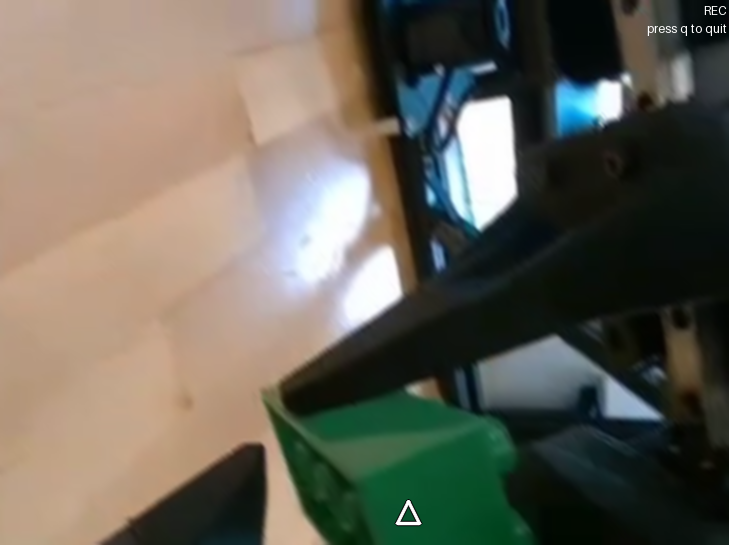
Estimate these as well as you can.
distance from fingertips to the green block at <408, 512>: 2 cm.
